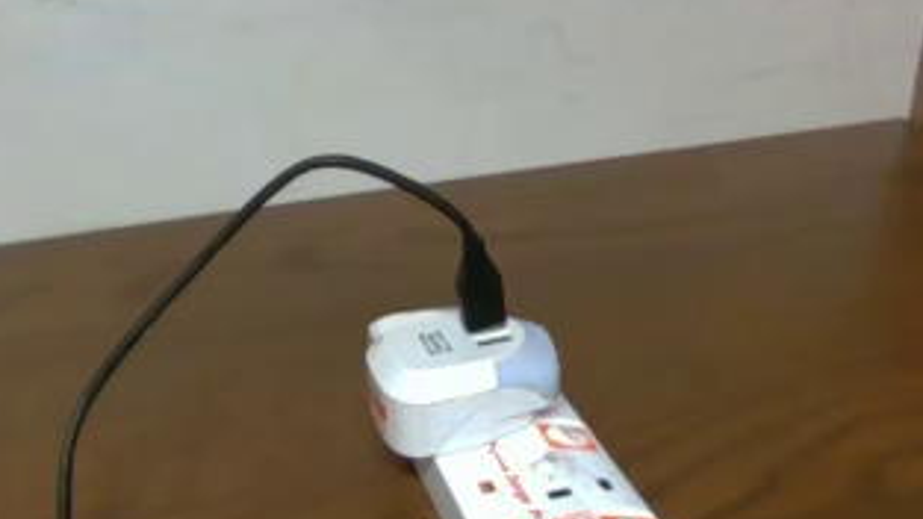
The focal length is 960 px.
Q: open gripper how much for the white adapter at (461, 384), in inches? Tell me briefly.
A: A gripper closing on the white adapter at (461, 384) needs an opening of about 2.6 in.
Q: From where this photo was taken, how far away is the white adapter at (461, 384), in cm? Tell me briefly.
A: The white adapter at (461, 384) is at a depth of 34.1 cm.
